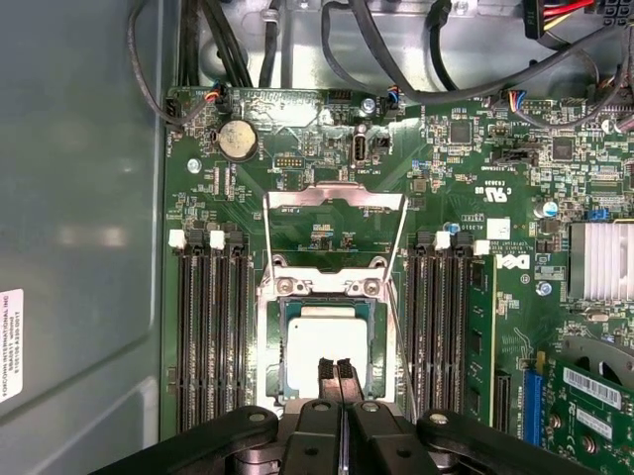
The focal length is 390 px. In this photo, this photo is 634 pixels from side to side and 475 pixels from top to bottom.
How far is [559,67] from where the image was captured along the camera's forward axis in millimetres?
234

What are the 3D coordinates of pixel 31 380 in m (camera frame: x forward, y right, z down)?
(0.118, -0.086, 0.041)

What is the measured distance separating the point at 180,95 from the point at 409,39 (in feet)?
0.45

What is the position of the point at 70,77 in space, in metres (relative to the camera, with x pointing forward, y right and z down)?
(0.136, -0.085, -0.059)

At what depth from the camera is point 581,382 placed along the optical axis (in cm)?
18.1

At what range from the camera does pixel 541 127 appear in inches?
8.17

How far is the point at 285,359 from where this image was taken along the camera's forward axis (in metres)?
0.21

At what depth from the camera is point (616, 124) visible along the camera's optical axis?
22.1 centimetres

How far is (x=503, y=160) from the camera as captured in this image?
0.709 feet

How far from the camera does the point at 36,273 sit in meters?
0.12

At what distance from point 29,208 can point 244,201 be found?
0.11m

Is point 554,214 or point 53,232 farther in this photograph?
point 554,214

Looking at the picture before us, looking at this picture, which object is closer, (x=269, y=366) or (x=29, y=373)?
(x=29, y=373)

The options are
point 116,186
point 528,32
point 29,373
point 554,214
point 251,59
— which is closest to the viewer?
point 29,373

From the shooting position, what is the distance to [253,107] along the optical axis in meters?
0.22

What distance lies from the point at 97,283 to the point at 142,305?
0.05 meters

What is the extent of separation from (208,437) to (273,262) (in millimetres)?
125

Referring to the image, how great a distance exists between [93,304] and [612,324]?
0.27 m

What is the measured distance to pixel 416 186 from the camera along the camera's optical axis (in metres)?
0.22

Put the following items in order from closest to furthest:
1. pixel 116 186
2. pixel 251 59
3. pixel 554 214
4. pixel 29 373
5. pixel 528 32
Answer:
pixel 29 373, pixel 116 186, pixel 528 32, pixel 554 214, pixel 251 59

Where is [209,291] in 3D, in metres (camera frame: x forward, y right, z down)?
(0.216, -0.058, 0.026)

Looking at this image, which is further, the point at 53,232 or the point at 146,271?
the point at 146,271

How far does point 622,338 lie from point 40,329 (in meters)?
0.28
